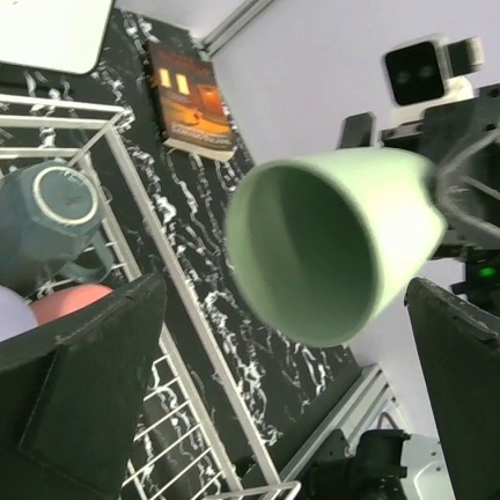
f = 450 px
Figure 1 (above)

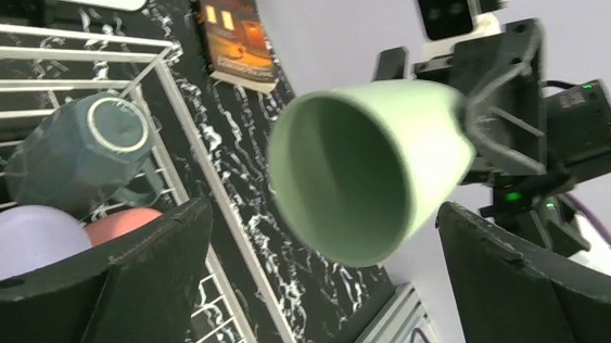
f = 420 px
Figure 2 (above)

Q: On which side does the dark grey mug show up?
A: left
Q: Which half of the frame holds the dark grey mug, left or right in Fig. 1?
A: left
